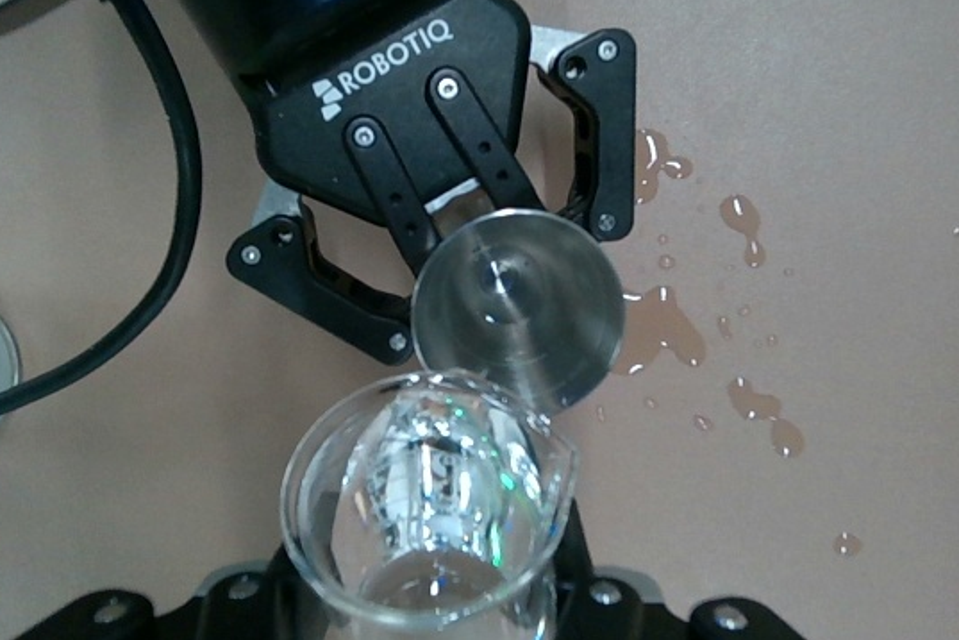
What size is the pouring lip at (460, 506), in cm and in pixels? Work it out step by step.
Physical span ≈ 5.7 cm
Edges: (285, 467), (562, 529)
Span in the image = √((562 − 285)² + (529 − 467)²) = 284 px
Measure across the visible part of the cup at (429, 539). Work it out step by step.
Physical span ≈ 5.1 cm
Edges: (284, 539), (558, 539)
Span in the image = 558 − 284 = 274 px
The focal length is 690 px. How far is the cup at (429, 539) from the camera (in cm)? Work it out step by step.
Depth = focal length × physical span / span in the image = 690 × 5.1 / 274 = 12.8 cm
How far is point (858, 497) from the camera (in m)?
0.27
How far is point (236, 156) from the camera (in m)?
0.29
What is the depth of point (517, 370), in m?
0.15
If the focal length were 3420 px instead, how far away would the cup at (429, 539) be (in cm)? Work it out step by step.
Depth = focal length × physical span / span in the image = 3420 × 5.1 / 274 = 63.7 cm
